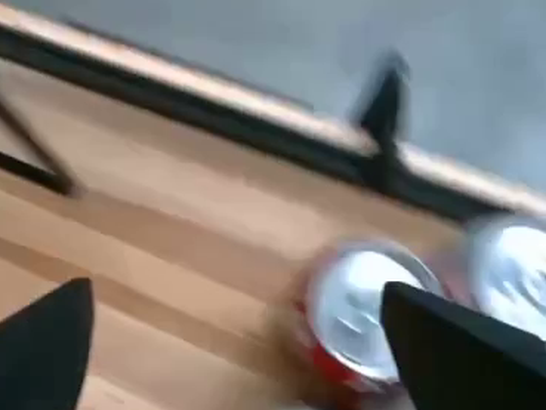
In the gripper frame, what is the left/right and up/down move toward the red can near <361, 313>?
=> right: 5.3 cm; down: 5.1 cm
